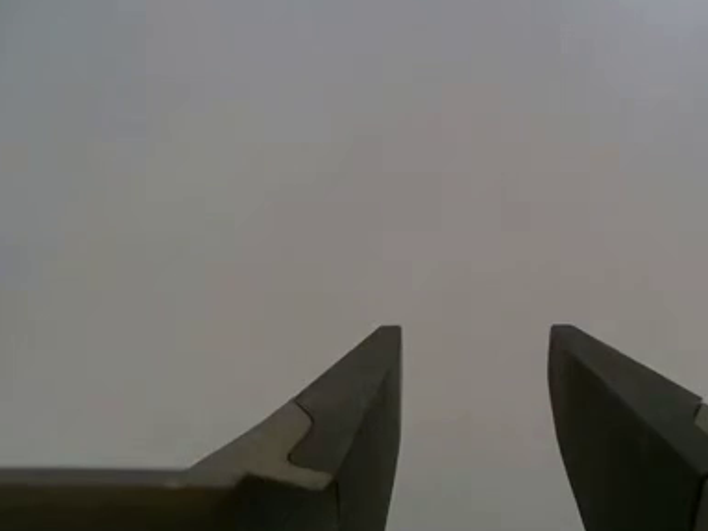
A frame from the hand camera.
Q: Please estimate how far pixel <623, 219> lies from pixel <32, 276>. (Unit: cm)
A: Roughly 18.0 cm.
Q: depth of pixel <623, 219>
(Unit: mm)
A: Roughly 184 mm.
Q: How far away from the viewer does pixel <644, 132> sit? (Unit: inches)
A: Roughly 8.1 in.
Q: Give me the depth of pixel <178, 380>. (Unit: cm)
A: Roughly 16.3 cm.
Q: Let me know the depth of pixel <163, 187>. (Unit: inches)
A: Roughly 7.9 in.
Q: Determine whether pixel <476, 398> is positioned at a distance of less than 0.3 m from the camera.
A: Yep.
